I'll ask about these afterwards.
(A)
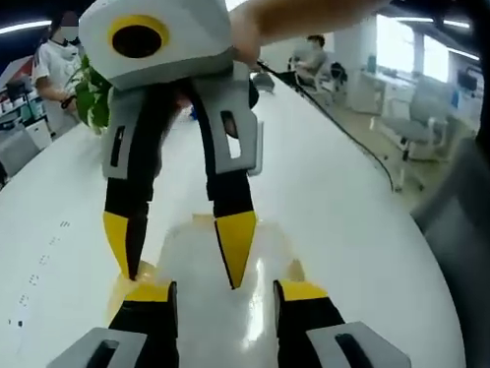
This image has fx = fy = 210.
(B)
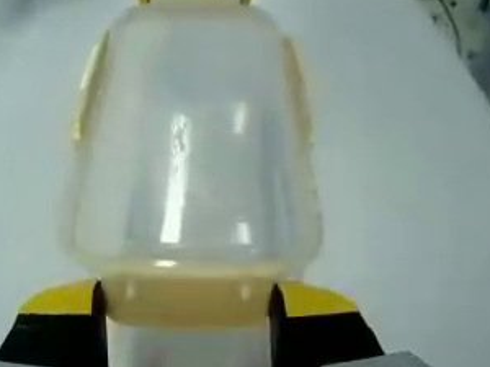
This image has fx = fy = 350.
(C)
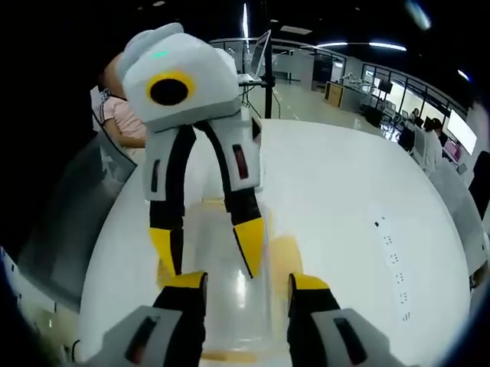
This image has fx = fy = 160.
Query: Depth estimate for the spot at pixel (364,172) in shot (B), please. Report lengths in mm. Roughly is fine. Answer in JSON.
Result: {"result_mm": 279}
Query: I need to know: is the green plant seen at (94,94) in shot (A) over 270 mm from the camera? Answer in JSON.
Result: {"result": true}
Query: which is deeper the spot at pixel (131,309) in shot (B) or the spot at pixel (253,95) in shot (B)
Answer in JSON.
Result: {"result": "spot at pixel (253,95) in shot (B)"}
